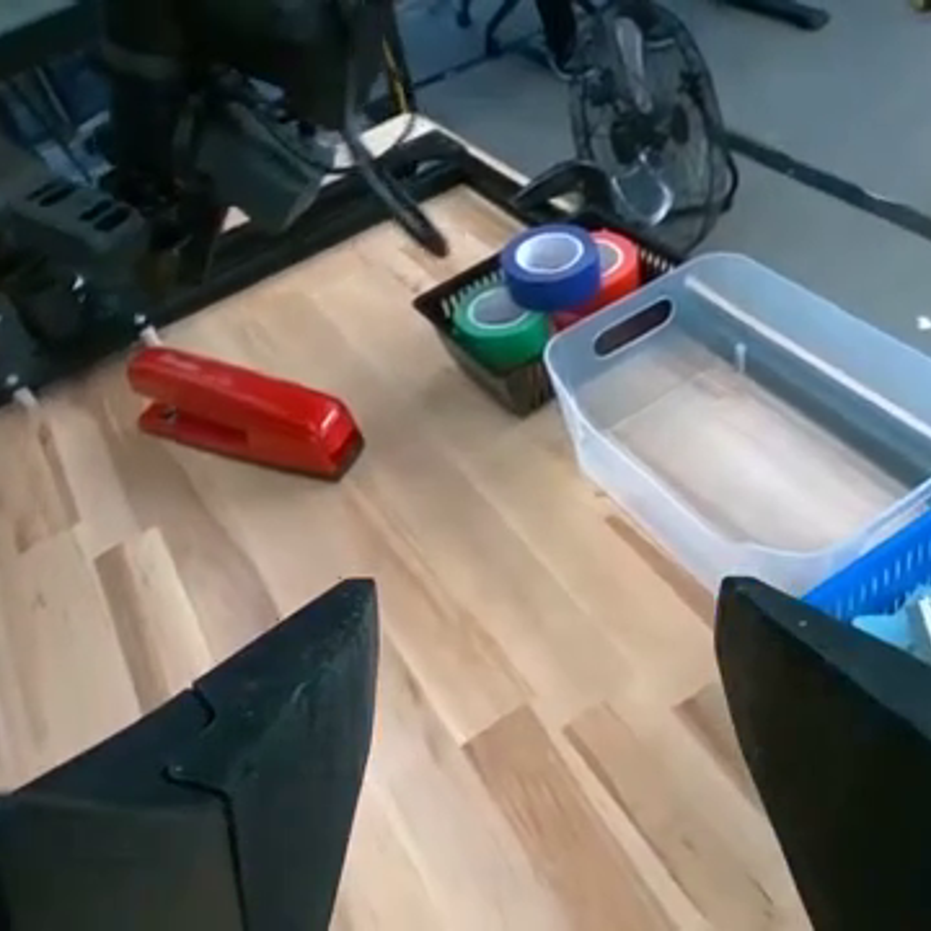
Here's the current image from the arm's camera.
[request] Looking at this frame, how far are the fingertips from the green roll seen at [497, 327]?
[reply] 17.1 in.
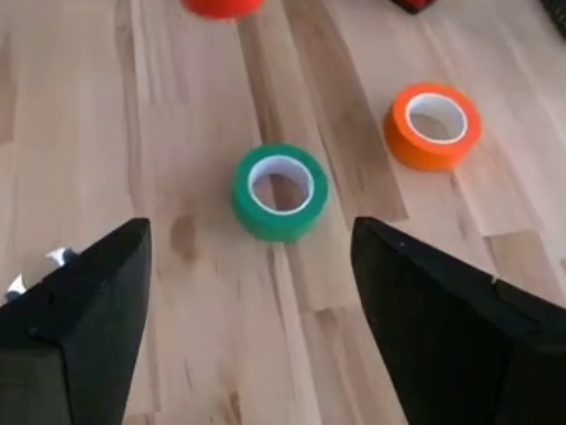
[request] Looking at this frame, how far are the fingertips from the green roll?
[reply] 8.9 in.
